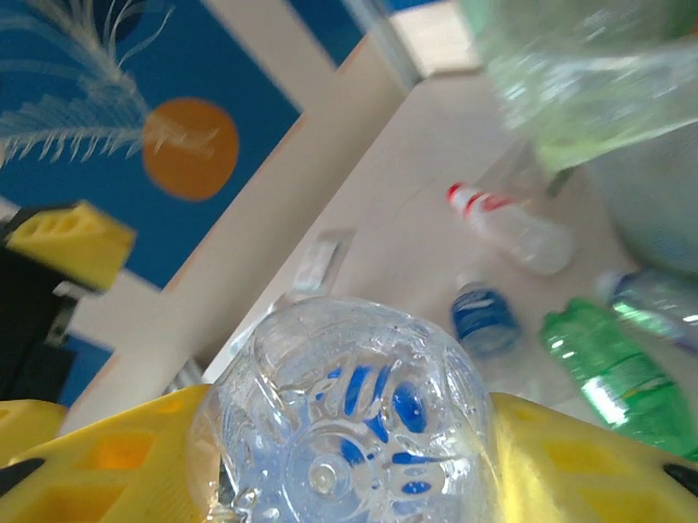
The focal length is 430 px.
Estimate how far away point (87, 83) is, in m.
0.593
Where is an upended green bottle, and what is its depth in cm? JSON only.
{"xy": [626, 387], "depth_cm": 32.3}
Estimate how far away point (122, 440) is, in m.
0.071
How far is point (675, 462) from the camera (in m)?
0.064
